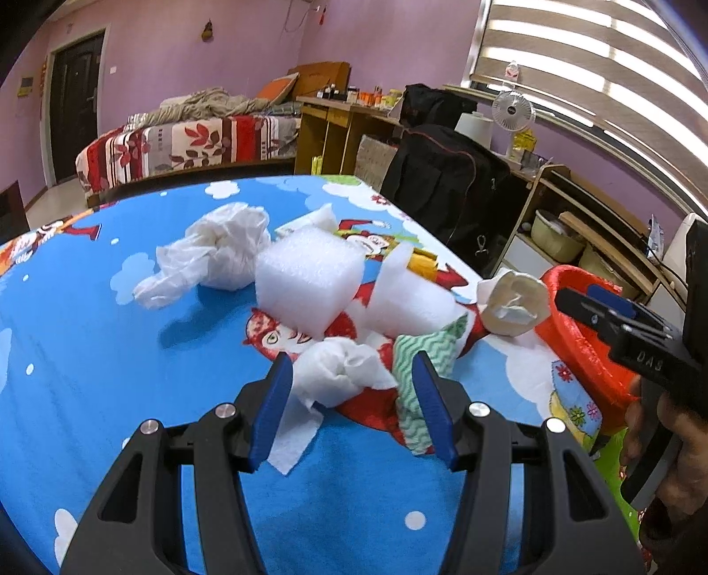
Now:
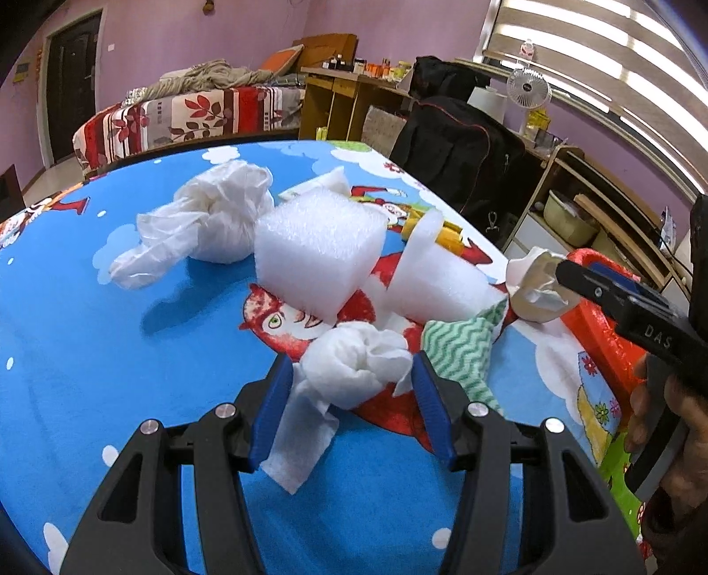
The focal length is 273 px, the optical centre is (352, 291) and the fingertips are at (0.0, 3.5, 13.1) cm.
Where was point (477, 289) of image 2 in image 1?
[444, 308]
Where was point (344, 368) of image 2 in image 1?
[326, 372]
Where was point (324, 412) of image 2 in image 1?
[309, 407]
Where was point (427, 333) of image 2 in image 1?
[397, 345]
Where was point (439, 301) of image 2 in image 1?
[409, 320]
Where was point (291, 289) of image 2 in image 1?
[285, 312]
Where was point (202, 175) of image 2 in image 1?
[209, 215]
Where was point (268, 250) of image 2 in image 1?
[266, 280]
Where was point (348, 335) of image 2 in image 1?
[331, 347]
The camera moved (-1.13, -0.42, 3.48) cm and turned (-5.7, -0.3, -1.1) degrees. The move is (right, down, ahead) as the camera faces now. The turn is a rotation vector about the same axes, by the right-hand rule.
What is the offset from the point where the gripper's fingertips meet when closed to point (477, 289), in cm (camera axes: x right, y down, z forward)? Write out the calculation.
Same point in image 1: (444, 308)
Lens distortion: too large to triangulate
Depth ≈ 16.8 cm
Right of the camera ≈ 8.3 cm
Down from the camera ≈ -0.1 cm
From the fingertips = (right, down, depth) − fingertips = (8.3, -0.1, 16.8) − (0.0, 3.5, 13.1) = (8.3, -3.6, 3.7) cm
If I closed now, would that point be between the fingertips? no
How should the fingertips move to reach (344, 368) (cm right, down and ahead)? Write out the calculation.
Same point in image 1: (326, 372)
Lens distortion: small
With the camera's turn undone = (326, 372) rotated by (5.7, 0.3, 1.1) degrees = (327, 343)
Shift in y = 343 − 368 = -25 px
Pixels from centre = 343 − 291 = 52 px
Depth = (focal length × move down − pixels from centre × move ahead) / shift = (273 × (-0.42) − 52 × 3.48) / (-25) = (-114.66 − 180.96) / (-25) = -295.62 / (-25) = 11.8 cm
Right of the camera = (x − centre x) × depth / focal length = (344 − 352) × 11.8 / 273 = -0.3 cm
Down from the camera = (y − centre y) × depth / focal length = (368 − 291) × 11.8 / 273 = 3.3 cm
From the fingertips = (right, down, depth) − fingertips = (-0.3, 3.3, 11.8) − (0.0, 3.5, 13.1) = (-0.3, -0.2, -1.3) cm
If I closed now, would that point be between the fingertips? yes
